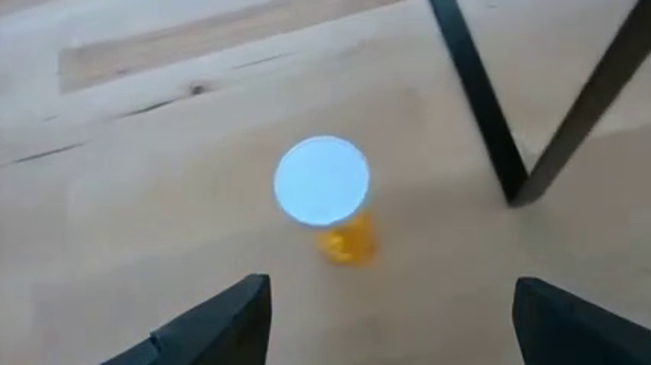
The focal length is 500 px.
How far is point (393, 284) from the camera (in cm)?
19.0
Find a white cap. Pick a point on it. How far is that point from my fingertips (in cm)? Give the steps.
Where the fingertips would meet: at (403, 301), depth ≈ 11.0 cm
White cap: at (321, 177), depth ≈ 13.9 cm
Ahead = object depth − fingertip depth = 13.9 − 11.0 = 2.9 cm
Right of the fingertips ≈ -2.0 cm
Down from the fingertips ≈ -2.9 cm
Straight-line distance = √(ahead² + right² + down²) = √(2.9² + (-2.0)² + (-2.9)²) = 4.6 cm
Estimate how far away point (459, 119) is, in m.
0.21
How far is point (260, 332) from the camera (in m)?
0.10
